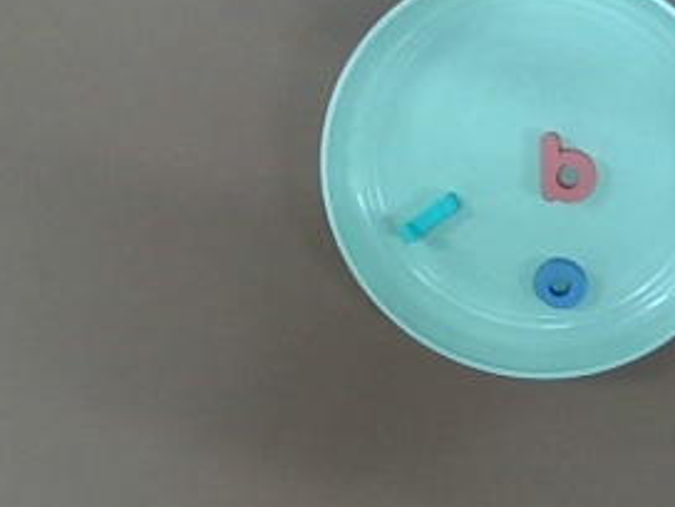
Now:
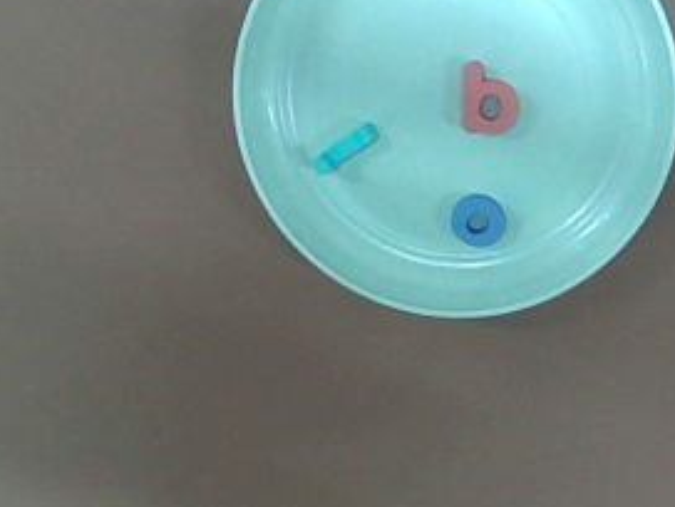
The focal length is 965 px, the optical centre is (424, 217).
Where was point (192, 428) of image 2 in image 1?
[295, 477]
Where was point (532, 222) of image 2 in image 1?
[612, 284]
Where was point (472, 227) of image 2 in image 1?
[555, 290]
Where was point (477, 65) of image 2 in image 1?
[554, 136]
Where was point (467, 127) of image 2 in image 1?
[546, 195]
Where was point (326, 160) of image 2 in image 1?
[411, 229]
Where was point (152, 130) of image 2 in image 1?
[249, 202]
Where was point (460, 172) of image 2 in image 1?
[541, 237]
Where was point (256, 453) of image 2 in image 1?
[356, 501]
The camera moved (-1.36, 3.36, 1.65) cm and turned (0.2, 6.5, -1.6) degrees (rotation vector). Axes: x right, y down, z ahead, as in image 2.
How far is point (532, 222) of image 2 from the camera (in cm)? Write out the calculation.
Same point in image 1: (612, 284)
Lens distortion: small
Without the rotation = (612, 284) rotated by (-0.2, -6.5, 1.6) degrees = (498, 290)
Shift in y = 290 − 222 = 68 px
Pixels from centre = 290 − 217 = 73 px
Depth = (focal length × move down − pixels from centre × move ahead) / shift = (965 × 3.36 − 73 × 1.65) / 68 = (3242.4 − 120.45) / 68 = 3121.95 / 68 = 45.9 cm
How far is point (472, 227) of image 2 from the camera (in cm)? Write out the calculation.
Same point in image 1: (555, 290)
Lens distortion: small
Without the rotation = (555, 290) rotated by (-0.2, -6.5, 1.6) degrees = (443, 295)
Shift in y = 295 − 227 = 68 px
Pixels from centre = 295 − 217 = 78 px
Depth = (focal length × move down − pixels from centre × move ahead) / shift = (965 × 3.36 − 78 × 1.65) / 68 = (3242.4 − 128.7) / 68 = 3113.7 / 68 = 45.8 cm
